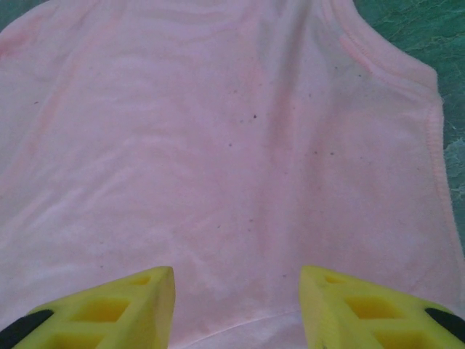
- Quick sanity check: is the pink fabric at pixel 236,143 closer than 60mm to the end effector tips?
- no
